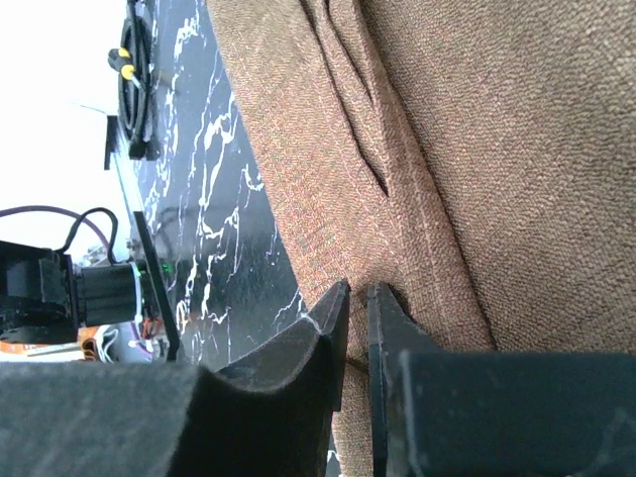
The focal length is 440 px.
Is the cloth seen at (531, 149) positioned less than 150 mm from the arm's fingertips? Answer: Yep.
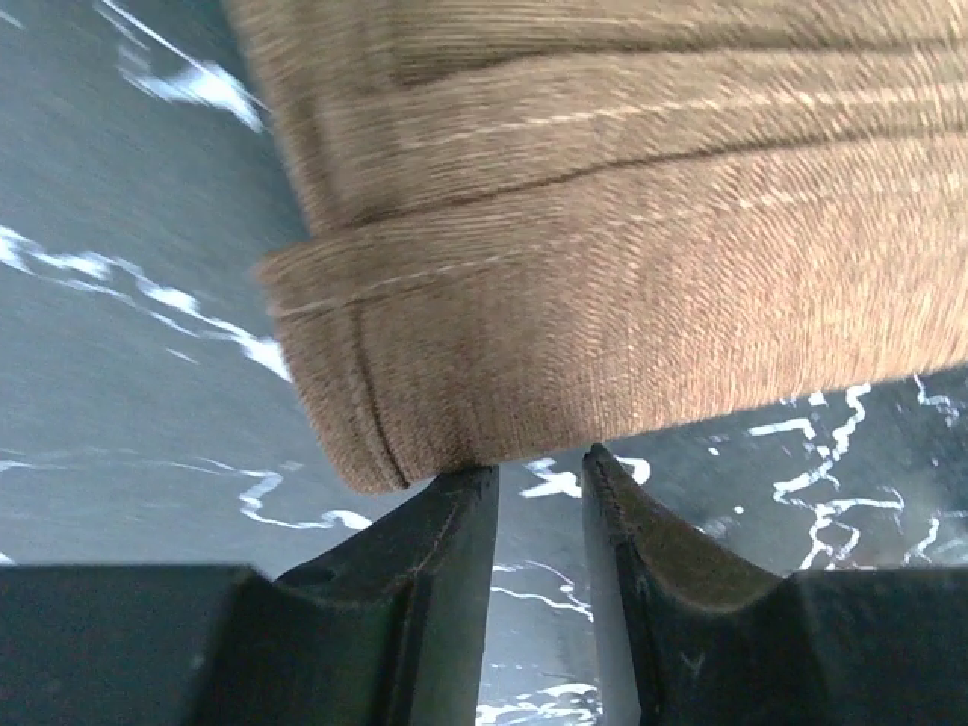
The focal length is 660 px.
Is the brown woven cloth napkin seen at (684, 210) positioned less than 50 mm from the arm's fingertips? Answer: Nope.
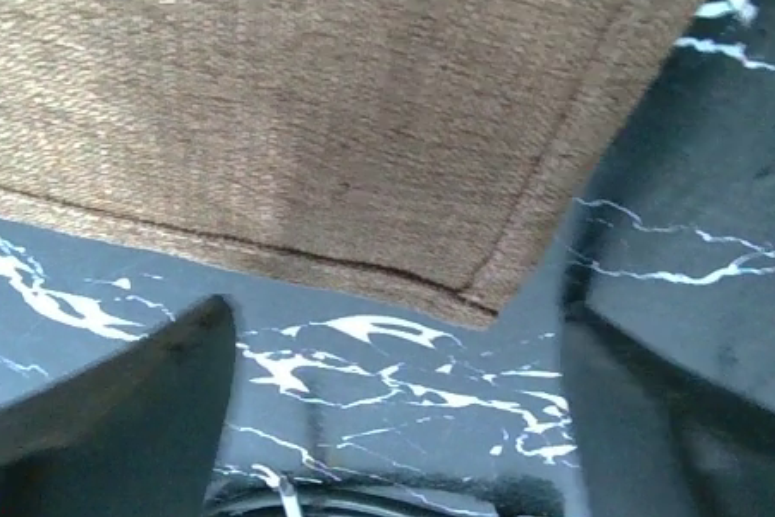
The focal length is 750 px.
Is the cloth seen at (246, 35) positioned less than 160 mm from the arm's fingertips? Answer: Yep.
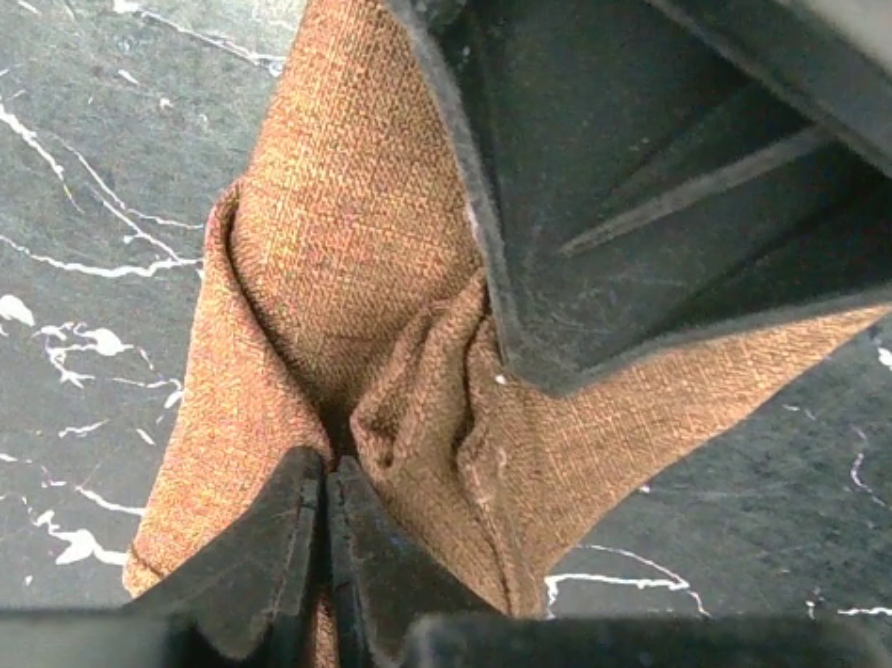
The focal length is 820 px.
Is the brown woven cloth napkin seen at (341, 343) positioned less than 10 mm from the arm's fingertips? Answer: Nope.
